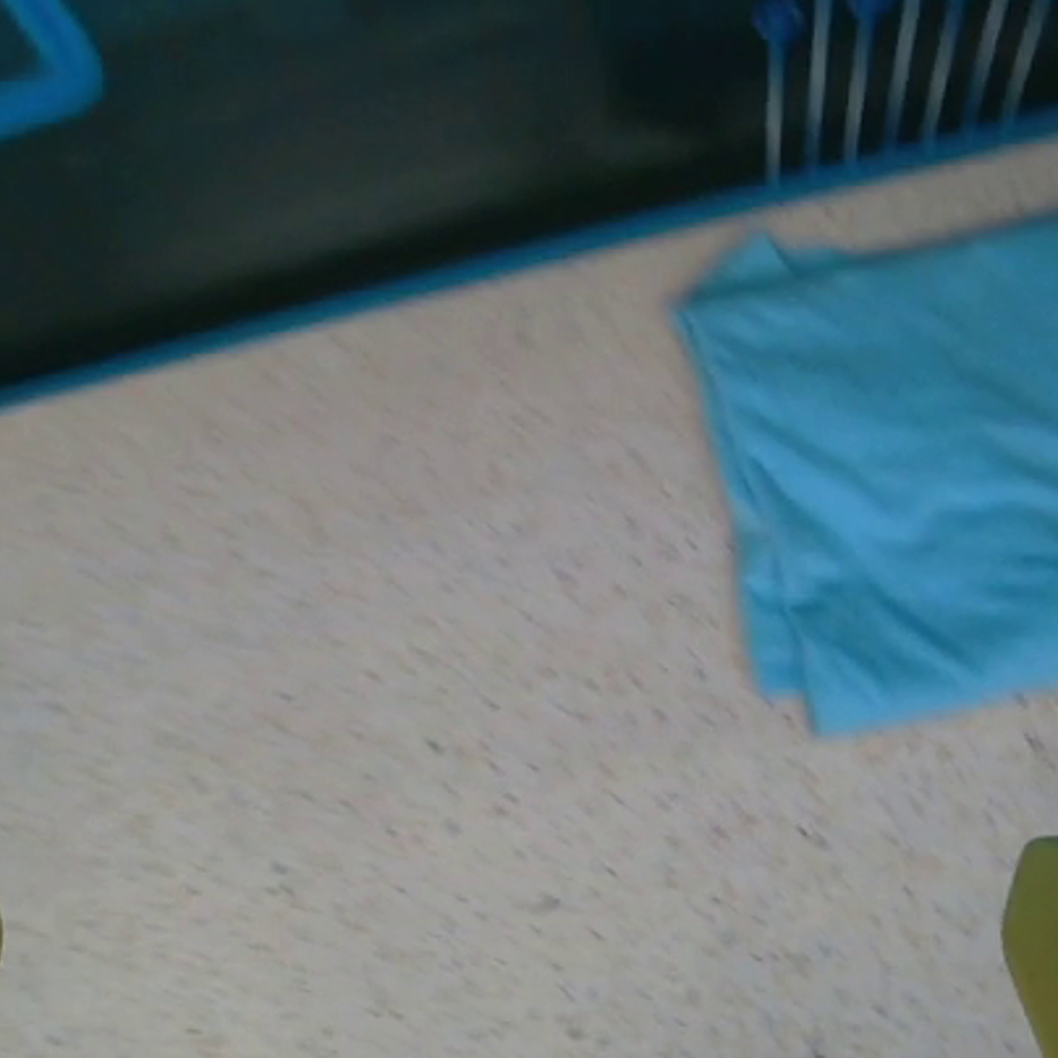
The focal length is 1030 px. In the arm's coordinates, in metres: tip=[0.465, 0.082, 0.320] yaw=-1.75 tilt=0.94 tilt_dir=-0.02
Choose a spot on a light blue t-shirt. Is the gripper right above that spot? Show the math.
Light blue t-shirt: at (1014, 488)
Going straight down, the gripper lands at: (680, 983)
Offset right in the picture ≈ 0.138 m
Offset up in the picture ≈ 0.163 m
Picture right, in the arm's axes = (cos(yaw), sin(yaw)) = (cos(-1.75), sin(-1.75)) = (-0.178, -0.984)
Picture up, in the arm's axes = (-sin(yaw), cos(yaw)) = (0.984, -0.178)
Move = offset right × picture right + offset up × picture up = 0.138 × (-0.178, -0.984) + 0.163 × (0.984, -0.178) = (0.136, -0.165) m
Goal = tip + move = (0.465, 0.082) + (0.136, -0.165) = (0.601, -0.083) m
Distance to move = √(0.136² + (-0.165)²) = 0.214 m
Lined up (within 0.02 m)? 0.214 ≥ 0.02, so no
